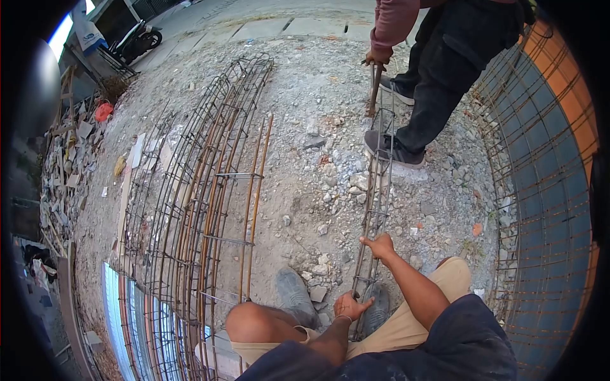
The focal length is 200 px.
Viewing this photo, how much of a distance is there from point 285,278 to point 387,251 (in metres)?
0.352

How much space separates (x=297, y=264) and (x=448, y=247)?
0.610 metres

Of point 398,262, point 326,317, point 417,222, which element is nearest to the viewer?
point 398,262

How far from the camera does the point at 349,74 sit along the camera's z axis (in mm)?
960

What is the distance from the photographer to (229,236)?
758mm

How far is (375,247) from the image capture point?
50.2 cm

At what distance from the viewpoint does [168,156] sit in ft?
2.968

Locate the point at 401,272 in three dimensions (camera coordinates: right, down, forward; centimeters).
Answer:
(21.7, 17.5, 38.8)

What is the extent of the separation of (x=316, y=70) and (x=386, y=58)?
0.597 metres

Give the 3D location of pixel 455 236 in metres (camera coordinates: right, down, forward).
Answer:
(0.612, 0.164, 0.620)

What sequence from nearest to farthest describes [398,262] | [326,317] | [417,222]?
[398,262], [326,317], [417,222]

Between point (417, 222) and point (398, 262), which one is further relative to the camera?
point (417, 222)

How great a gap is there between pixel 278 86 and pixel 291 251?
877 mm

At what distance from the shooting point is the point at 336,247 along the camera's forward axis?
69.6 cm

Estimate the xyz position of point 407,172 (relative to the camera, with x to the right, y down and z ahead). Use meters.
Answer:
(0.410, -0.097, 0.726)

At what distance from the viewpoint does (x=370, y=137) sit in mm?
713

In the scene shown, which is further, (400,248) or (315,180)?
(315,180)

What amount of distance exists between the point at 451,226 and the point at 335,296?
544mm

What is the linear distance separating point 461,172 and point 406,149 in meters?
0.343

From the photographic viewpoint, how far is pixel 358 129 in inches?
32.12

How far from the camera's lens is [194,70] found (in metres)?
1.153

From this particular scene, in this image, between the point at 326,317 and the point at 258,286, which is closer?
the point at 326,317

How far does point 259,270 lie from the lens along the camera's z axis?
70.7 cm
